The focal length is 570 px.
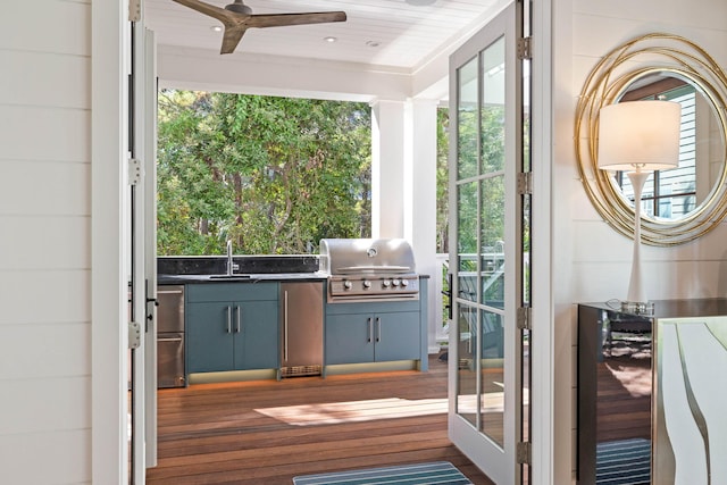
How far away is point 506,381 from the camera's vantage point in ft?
8.74

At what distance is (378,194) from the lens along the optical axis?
561cm

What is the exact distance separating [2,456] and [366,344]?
3.34 m

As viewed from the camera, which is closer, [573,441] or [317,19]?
[573,441]

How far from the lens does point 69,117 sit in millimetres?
1832

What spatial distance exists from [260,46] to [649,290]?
3.76m

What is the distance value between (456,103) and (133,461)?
95.0 inches

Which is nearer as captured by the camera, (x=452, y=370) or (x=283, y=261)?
(x=452, y=370)

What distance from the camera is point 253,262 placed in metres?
5.42

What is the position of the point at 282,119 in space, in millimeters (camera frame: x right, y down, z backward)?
(-1069, -1615, -7449)

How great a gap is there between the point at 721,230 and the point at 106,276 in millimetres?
2551

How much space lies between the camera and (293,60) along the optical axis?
521cm

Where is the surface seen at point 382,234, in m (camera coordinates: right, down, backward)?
(0.18, -0.08, -5.58)

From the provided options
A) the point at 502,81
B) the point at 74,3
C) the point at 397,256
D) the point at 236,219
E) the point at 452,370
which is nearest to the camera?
the point at 74,3

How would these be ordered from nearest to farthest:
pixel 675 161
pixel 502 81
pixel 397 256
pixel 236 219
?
pixel 675 161
pixel 502 81
pixel 397 256
pixel 236 219

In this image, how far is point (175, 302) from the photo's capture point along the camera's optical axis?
14.7ft

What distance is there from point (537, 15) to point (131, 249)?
77.8 inches

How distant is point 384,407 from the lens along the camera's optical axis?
13.3 feet

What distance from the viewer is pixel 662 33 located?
244cm

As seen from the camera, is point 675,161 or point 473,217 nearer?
point 675,161

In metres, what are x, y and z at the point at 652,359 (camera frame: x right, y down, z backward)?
(1.03, 0.42, -2.02)

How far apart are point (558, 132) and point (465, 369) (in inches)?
55.3

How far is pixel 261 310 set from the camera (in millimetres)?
4652
